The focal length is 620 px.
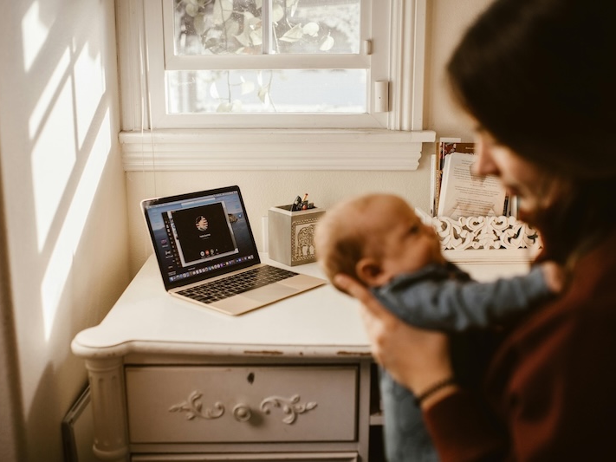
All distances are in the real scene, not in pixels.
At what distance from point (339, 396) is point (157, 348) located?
0.38 metres

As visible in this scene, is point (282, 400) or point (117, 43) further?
point (117, 43)

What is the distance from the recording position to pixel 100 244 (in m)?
1.60

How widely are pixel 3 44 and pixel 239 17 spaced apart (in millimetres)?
822

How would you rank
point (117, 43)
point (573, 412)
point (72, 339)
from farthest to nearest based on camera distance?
point (117, 43) > point (72, 339) > point (573, 412)

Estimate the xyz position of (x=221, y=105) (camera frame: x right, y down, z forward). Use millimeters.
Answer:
(-258, -374, 1835)

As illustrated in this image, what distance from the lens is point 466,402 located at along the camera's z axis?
77cm

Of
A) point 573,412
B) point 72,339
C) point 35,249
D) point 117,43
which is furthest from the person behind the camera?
point 117,43

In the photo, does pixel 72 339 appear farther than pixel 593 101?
Yes

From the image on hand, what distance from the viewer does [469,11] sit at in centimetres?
174

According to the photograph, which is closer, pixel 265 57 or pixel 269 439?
pixel 269 439

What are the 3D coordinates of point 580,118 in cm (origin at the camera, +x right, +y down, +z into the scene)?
(28, -12, 65)

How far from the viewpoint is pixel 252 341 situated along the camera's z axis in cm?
119

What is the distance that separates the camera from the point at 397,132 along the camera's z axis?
1769 mm

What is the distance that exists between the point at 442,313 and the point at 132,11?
4.44 ft

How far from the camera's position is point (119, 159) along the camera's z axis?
177 cm

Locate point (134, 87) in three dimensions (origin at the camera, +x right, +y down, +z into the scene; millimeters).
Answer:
(-499, -412, 1772)

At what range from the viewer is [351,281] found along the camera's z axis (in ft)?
3.03

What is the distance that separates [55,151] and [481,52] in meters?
0.96

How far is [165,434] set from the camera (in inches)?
49.1

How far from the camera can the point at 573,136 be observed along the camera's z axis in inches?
25.7

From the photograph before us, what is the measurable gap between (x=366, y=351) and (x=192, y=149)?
2.91 feet

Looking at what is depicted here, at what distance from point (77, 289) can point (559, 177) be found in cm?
112
